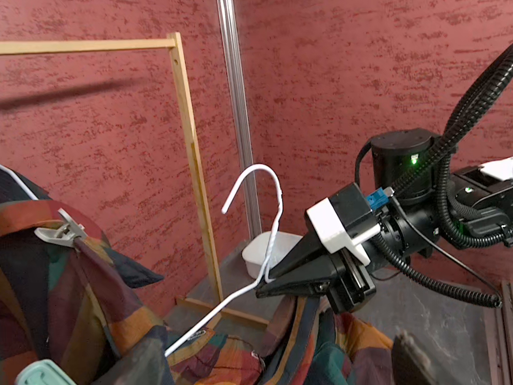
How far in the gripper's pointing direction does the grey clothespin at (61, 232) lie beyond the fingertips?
5.7 inches

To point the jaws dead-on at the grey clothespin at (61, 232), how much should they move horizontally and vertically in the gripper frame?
Left by 6.9 inches, then down by 2.7 inches

